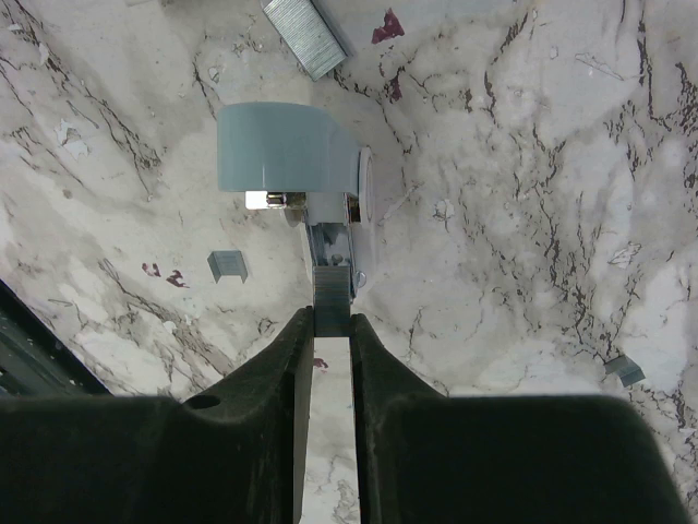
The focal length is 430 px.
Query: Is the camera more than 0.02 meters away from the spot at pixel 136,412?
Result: yes
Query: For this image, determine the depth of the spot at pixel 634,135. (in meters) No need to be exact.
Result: 0.13 meters
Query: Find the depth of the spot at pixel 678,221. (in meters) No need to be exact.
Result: 0.15 meters
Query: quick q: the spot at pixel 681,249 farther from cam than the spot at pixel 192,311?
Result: no
